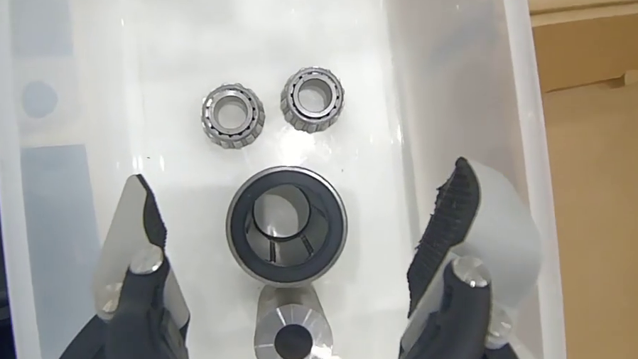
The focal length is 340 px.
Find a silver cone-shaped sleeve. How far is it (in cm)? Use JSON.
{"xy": [291, 339], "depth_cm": 15.9}
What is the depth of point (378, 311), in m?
0.213
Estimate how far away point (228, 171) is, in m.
0.210
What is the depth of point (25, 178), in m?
0.117
